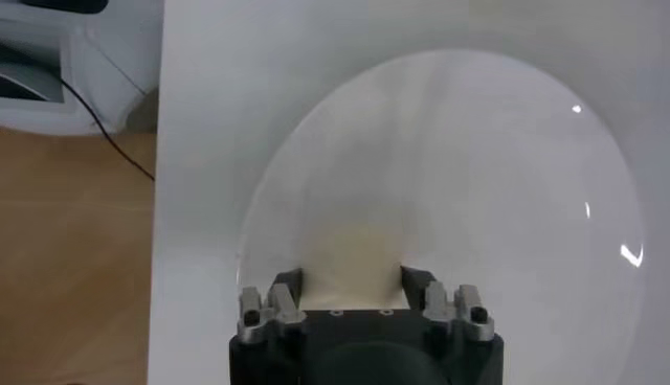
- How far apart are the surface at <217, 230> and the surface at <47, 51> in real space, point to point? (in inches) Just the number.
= 28.7
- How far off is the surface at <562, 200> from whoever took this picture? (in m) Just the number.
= 0.269
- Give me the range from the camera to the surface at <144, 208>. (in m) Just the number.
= 0.932
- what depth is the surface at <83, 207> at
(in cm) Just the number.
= 90.7
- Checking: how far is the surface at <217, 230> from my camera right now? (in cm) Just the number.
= 22.7
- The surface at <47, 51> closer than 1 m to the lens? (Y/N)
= Y
